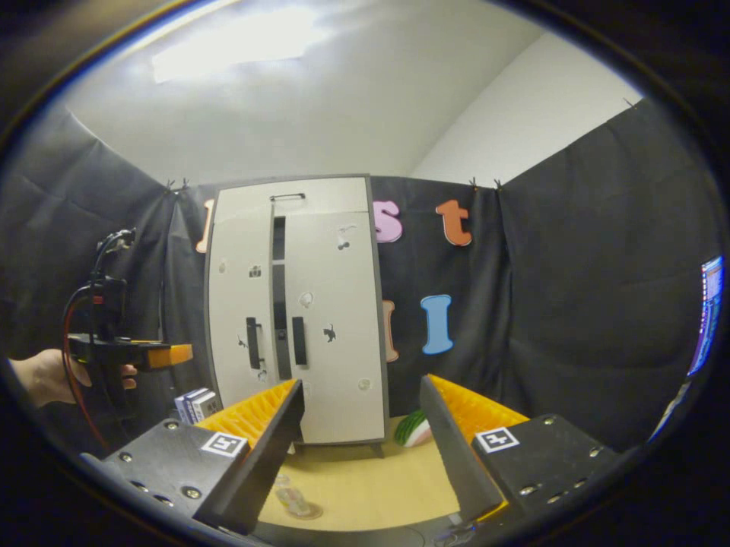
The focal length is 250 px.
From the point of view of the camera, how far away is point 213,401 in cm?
66.4

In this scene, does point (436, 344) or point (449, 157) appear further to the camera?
point (449, 157)

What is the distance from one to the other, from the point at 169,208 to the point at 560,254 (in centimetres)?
201.5

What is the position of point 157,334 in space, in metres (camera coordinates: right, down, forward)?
(-1.038, 0.340, 0.852)

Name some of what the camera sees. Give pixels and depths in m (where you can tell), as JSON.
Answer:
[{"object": "pale round coaster", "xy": [312, 515]}, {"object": "green melon-slice toy", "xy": [412, 429], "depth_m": 0.723}]

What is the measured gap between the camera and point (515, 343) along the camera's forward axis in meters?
1.041

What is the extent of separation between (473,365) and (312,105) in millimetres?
2561

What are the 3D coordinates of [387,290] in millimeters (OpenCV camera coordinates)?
(100, 86, 1081)

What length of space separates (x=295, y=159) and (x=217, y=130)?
3.342 ft

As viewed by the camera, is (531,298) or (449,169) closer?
(531,298)

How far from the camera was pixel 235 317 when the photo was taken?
59.3 centimetres

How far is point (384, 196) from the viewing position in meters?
1.204

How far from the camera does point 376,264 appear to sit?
0.722 m

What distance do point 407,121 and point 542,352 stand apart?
2.507 metres

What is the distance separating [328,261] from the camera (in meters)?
0.701

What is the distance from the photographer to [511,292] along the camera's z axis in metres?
1.139

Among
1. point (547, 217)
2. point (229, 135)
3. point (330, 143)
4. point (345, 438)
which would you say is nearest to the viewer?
point (345, 438)

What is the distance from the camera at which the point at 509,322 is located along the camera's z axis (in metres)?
1.100
